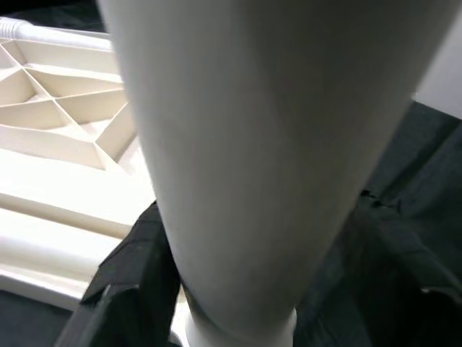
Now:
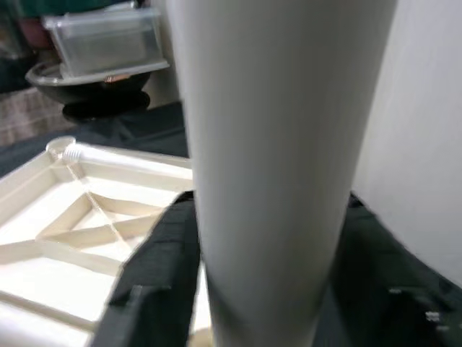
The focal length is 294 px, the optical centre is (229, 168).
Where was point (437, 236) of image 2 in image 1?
[442, 73]
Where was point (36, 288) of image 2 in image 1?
out of view
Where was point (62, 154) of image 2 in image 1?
out of view
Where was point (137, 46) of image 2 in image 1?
out of view
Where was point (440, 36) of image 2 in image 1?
out of view
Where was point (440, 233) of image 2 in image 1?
[446, 68]
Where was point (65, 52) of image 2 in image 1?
out of view
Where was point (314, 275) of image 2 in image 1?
on the gripper
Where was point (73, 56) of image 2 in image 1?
out of view
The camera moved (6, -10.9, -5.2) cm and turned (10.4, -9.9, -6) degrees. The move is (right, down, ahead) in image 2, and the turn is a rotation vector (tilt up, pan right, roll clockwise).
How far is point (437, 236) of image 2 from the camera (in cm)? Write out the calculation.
Match in image 1: (442, 73)
Lens distortion: small
Corrected for the turn = (442, 73) rotated by (-10.4, 9.9, 6) degrees = (528, 147)
Shift in x = 528 - 437 = 91 px
Pixels from centre = 528 - 229 = 299 px
Depth = (focal length · move right - pixels from centre · move ahead) / shift = (294 · 6 - 299 · (-5.2)) / 91 = (1764 - (-1554.8)) / 91 = 3318.8 / 91 = 36.5 cm
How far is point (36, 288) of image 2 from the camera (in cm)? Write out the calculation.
Match in image 1: out of view, so can't triangulate
Estimated depth ≈ 32.6 cm
